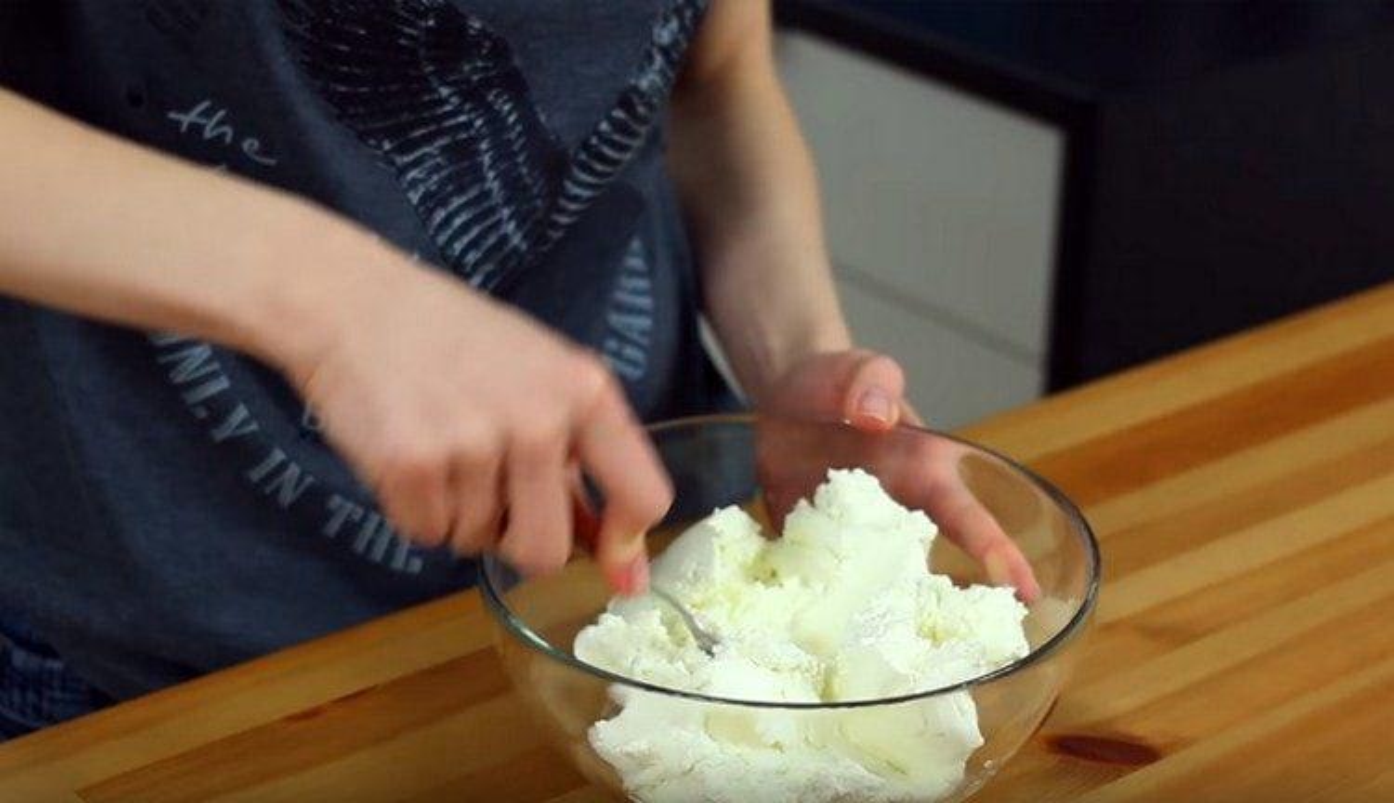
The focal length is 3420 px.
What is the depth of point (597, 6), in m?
1.608
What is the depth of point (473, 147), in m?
1.616
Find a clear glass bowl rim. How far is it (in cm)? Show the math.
Position in the image: (854, 703)
Opposite edges: (508, 625), (1099, 569)
Size in pixels = sqrt((1099 - 508)^2 + (625 - 569)^2) = 594 px
Physical size: about 22.5 cm
Depth = focal length * physical size / size in pixels = 3420 * 22.5 / 594 = 129.5 cm
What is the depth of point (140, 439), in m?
1.622
